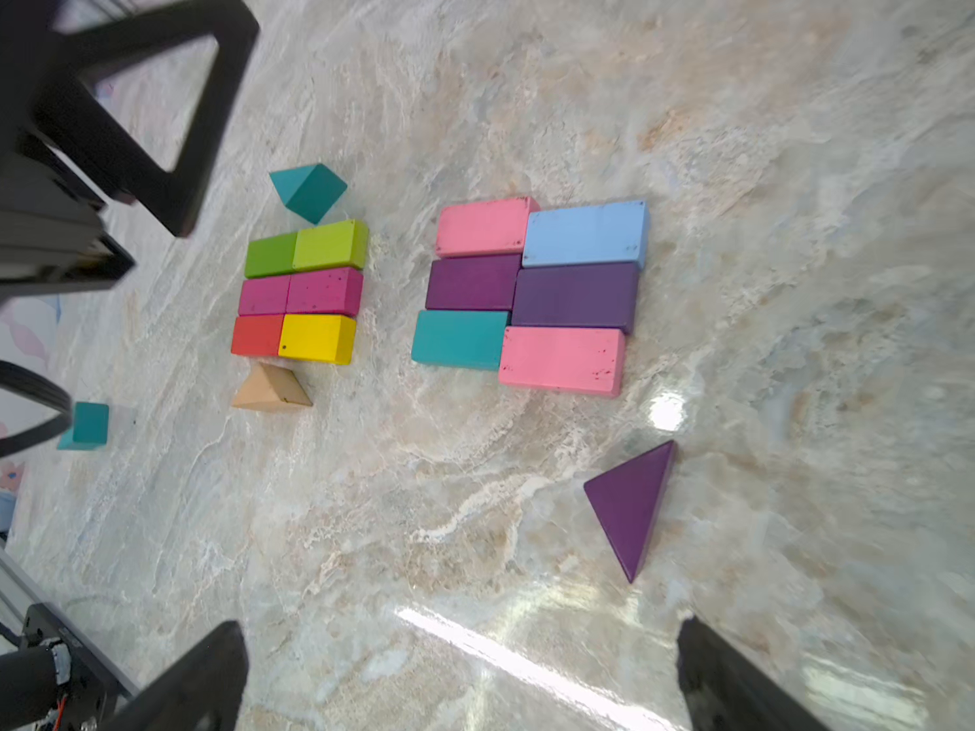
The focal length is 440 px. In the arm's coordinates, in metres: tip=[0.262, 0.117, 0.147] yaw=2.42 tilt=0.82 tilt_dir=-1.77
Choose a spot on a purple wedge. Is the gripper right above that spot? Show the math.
Purple wedge: pixel (632, 502)
Where the gripper would land: (605, 566)
Gap right in the image ≈ 0.019 m
Gap up in the image ≈ 0.029 m
Image right, in the arm's axes = (cos(yaw), sin(yaw)) = (cos(2.42), sin(2.42)) = (-0.751, 0.661)
Image up, in the arm's axes = (-sin(yaw), cos(yaw)) = (-0.661, -0.751)
Move = gap right · image right + gap up · image up = 0.019 · (-0.751, 0.661) + 0.029 · (-0.661, -0.751) = (-0.033, -0.009) m
New position = tip + move = (0.262, 0.117) + (-0.033, -0.009) = (0.229, 0.108) m
Length of the move = √((-0.033)² + (-0.009)²) = 0.034 m
Lined up (within 0.02 m)? 0.034 ≥ 0.02, so no
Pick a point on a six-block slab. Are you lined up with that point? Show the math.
Six-block slab: pixel (547, 292)
Where the gripper would land: (605, 566)
Gap right in the image ≈ -0.018 m
Gap up in the image ≈ 0.129 m
Image right, in the arm's axes = (cos(yaw), sin(yaw)) = (cos(2.42), sin(2.42)) = (-0.751, 0.661)
Image up, in the arm's axes = (-sin(yaw), cos(yaw)) = (-0.661, -0.751)
Move = gap right · image right + gap up · image up = -0.018 · (-0.751, 0.661) + 0.129 · (-0.661, -0.751) = (-0.072, -0.109) m
New position = tip + move = (0.262, 0.117) + (-0.072, -0.109) = (0.190, 0.008) m
Length of the move = √((-0.072)² + (-0.109)²) = 0.131 m
Lined up (within 0.02 m)? 0.131 ≥ 0.02, so no
